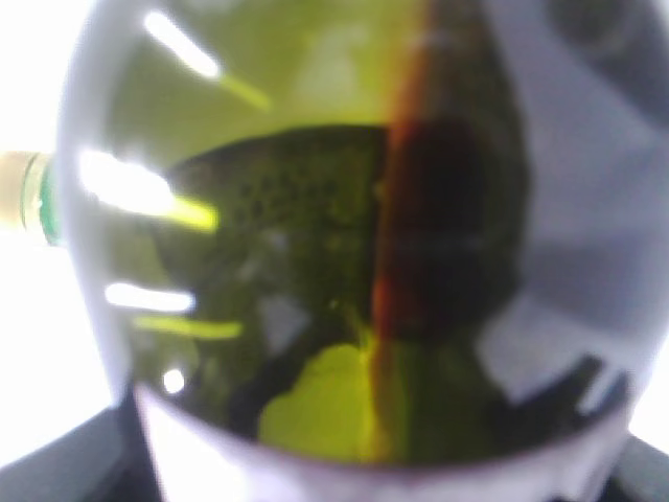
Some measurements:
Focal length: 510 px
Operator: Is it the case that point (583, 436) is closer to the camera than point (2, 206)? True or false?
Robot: True
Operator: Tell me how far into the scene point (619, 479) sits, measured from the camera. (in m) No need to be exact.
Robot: 0.07 meters
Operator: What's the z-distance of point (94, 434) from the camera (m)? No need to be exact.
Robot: 0.08 meters
